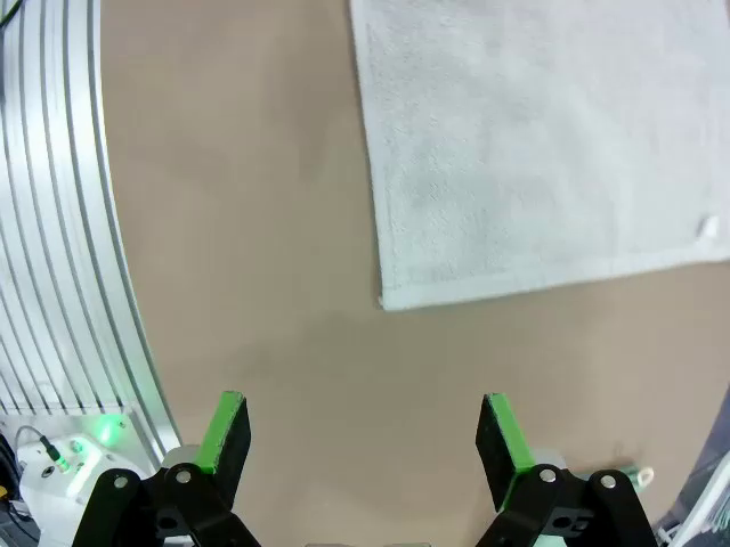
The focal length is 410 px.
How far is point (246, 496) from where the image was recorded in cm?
28.9

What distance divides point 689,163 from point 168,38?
1.232 feet

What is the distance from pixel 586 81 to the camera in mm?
218

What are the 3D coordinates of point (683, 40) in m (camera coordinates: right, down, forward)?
(0.251, -0.192, 0.213)

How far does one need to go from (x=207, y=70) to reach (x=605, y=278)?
0.294 metres

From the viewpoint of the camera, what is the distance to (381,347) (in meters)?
0.258

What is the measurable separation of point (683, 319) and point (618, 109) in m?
0.207

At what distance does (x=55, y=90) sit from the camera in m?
0.282

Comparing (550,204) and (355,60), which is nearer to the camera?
(355,60)

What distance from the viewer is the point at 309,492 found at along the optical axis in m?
0.295

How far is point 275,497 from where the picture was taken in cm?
29.3

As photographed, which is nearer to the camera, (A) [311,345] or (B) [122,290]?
(A) [311,345]

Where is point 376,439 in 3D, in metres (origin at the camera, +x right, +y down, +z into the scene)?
(0.007, 0.113, 0.284)

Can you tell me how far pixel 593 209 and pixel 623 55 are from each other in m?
0.115

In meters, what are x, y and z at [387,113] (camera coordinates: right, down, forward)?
(0.011, -0.092, 0.212)

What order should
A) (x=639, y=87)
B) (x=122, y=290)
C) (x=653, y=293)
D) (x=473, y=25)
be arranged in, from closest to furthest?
1. (x=473, y=25)
2. (x=639, y=87)
3. (x=653, y=293)
4. (x=122, y=290)

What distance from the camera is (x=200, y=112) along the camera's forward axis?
0.646ft

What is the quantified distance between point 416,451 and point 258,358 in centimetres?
14.1

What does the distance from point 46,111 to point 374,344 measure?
378mm

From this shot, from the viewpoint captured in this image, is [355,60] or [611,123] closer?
[355,60]

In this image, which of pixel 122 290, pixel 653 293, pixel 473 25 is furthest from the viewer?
pixel 122 290

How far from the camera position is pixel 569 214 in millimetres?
247

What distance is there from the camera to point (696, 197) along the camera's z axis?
0.258 meters
